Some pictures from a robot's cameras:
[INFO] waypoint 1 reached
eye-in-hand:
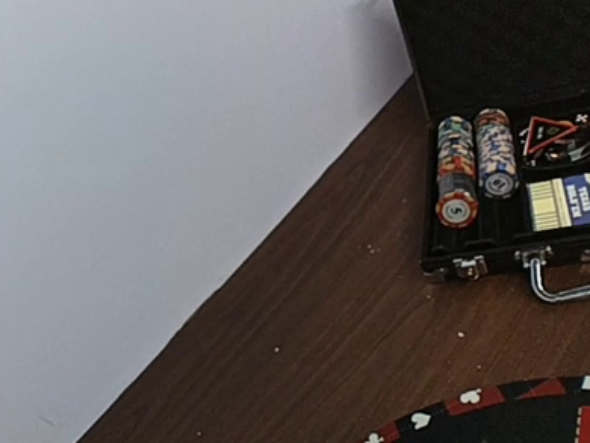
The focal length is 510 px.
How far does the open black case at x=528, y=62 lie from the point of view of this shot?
20.3 inches

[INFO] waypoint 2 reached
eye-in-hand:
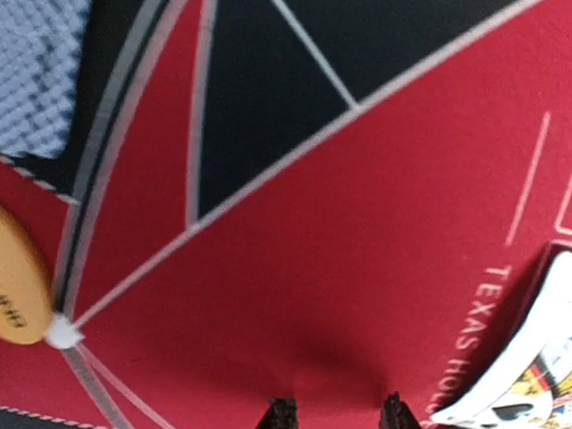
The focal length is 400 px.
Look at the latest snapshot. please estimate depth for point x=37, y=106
3.0 inches

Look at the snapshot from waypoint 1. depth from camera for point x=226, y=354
20.1 inches

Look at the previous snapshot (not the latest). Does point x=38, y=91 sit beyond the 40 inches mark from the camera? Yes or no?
no

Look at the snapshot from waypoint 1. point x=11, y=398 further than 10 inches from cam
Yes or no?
yes

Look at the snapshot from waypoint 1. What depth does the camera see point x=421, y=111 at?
26.0 inches

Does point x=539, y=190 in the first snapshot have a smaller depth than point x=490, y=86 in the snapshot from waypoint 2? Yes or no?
no

